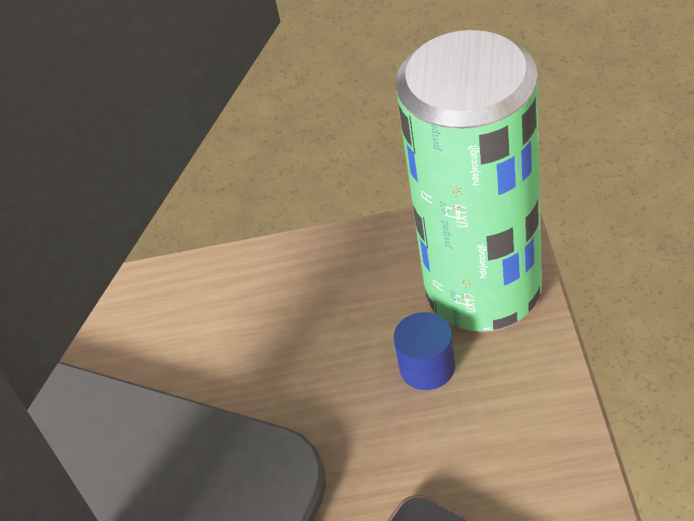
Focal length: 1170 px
(1) the depth at the point at (203, 35)?
A. 96.6 cm
B. 47.1 cm
Solution: B
(2) the can at (474, 176) further than 20 cm from cam
A. No
B. Yes
Solution: B
(3) Using depth, how far is the can at (474, 176) from the cylinder at (424, 350)?
A. 8.7 cm
B. 4.4 cm
C. 2.3 cm
D. 17.2 cm
Solution: A
(4) Which sits closer to the camera, the point at (525, 293) or the point at (559, 87), in this frame?
A. the point at (559, 87)
B. the point at (525, 293)
Solution: B
